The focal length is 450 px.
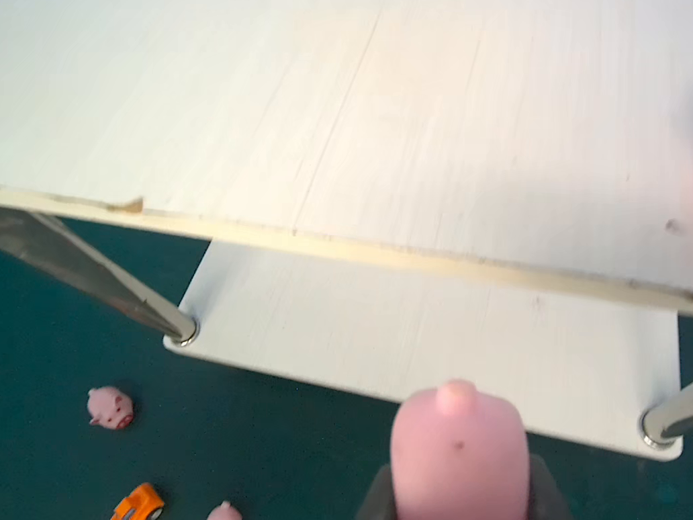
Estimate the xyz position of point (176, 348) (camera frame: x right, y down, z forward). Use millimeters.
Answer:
(-162, 81, 514)

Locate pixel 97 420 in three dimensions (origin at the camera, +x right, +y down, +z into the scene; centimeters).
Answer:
(-24.7, 15.4, 55.3)

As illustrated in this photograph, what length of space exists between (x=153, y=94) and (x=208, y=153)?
0.054m

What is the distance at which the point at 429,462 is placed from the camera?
0.223 feet

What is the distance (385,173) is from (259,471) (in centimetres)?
40.7

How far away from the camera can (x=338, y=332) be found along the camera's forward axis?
0.472 meters

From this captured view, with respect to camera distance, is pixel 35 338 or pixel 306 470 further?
pixel 35 338

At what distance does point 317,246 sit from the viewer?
0.597 ft

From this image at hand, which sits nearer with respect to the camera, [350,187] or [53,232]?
[350,187]

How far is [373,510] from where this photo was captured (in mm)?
83

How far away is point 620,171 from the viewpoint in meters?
0.152

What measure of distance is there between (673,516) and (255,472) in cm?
40.1

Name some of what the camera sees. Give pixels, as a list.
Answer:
- pink pig (454, 439)

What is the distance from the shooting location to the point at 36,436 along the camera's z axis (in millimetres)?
598

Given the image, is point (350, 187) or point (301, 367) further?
point (301, 367)

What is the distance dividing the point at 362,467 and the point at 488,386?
0.156 meters

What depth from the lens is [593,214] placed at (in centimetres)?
14.8

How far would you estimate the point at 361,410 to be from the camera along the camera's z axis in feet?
1.633
